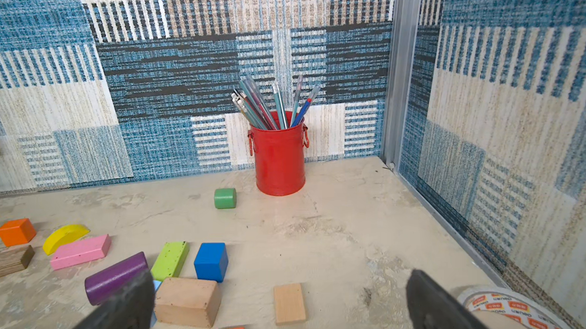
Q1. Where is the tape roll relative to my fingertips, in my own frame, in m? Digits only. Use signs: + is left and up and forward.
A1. -0.225, -0.156, 0.088

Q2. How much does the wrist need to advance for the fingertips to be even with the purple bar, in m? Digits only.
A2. 0.132

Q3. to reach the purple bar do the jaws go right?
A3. No

